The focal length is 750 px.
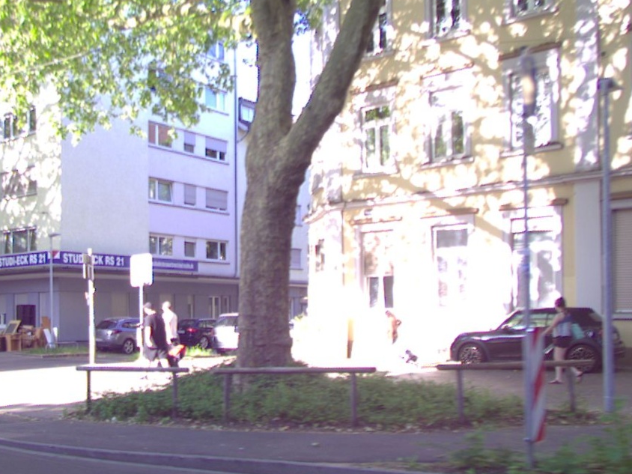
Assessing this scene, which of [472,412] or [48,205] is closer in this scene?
[472,412]

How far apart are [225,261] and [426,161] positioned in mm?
21186

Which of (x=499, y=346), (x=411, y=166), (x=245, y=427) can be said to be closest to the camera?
(x=245, y=427)

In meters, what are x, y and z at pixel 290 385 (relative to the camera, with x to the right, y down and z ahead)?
(-0.40, 2.26, 11.64)

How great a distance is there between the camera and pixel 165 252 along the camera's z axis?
38163mm

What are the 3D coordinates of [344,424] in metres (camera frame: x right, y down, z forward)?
(0.35, 2.38, 9.78)

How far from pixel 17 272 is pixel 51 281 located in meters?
6.14

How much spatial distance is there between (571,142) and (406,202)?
4628 mm

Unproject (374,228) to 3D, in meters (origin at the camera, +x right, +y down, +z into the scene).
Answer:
(1.69, -0.24, 23.49)

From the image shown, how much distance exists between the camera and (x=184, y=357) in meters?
17.6

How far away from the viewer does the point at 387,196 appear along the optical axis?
23383mm

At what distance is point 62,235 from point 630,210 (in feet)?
73.8

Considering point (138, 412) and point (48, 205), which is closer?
point (138, 412)

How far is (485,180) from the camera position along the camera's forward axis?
21.8 metres

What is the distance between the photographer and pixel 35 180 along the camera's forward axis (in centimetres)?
3344

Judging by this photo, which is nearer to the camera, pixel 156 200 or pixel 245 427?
pixel 245 427

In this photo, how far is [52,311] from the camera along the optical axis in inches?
1251

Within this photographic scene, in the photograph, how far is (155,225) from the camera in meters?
37.3

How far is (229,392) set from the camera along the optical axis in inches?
438

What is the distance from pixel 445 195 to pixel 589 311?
18.3ft

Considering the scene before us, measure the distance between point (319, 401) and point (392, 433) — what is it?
117 centimetres

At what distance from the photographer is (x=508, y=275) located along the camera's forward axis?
69.6 ft

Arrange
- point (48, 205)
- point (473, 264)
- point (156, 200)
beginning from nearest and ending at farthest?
point (473, 264)
point (48, 205)
point (156, 200)
